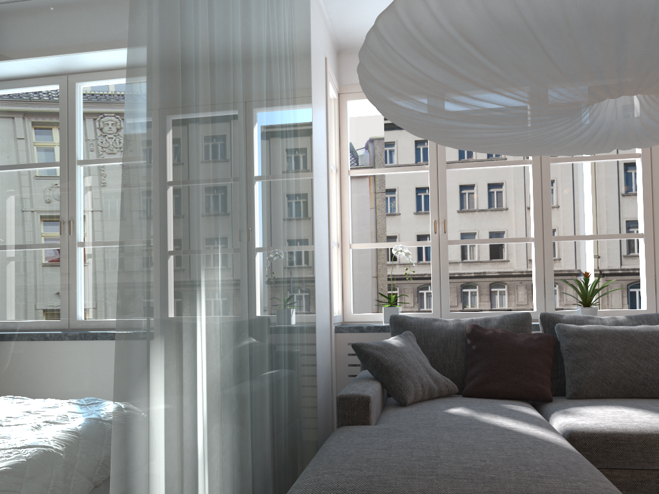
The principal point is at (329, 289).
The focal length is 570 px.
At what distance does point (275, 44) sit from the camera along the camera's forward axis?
7.90 feet

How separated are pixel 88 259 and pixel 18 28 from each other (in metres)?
0.39

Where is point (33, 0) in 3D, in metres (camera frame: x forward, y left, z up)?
(0.92, 0.48, 0.47)

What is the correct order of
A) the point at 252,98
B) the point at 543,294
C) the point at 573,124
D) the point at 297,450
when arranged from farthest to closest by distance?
1. the point at 543,294
2. the point at 297,450
3. the point at 252,98
4. the point at 573,124

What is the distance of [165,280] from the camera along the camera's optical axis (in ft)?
4.45

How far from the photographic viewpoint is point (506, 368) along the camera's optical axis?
9.92ft

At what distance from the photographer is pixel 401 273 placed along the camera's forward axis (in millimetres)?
61177

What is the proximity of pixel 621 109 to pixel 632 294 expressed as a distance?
5273 cm

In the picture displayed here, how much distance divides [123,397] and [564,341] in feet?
8.42

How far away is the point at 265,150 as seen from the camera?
2227 mm

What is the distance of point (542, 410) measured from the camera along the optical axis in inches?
114

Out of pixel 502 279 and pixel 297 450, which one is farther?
pixel 502 279

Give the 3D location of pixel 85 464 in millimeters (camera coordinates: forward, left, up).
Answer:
(1028, 440, -315)

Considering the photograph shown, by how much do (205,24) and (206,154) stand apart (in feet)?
1.25

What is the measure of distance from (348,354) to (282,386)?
147 cm

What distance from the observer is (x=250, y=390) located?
197 cm

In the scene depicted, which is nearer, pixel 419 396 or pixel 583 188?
pixel 419 396

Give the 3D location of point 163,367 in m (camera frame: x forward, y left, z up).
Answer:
(1.34, 0.39, -0.18)

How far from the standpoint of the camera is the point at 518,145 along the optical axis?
184 cm

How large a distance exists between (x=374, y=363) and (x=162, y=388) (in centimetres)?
172

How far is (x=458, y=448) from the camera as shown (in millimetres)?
1955

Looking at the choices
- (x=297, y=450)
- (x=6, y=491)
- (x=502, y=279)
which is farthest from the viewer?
(x=502, y=279)

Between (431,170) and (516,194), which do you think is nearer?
(431,170)
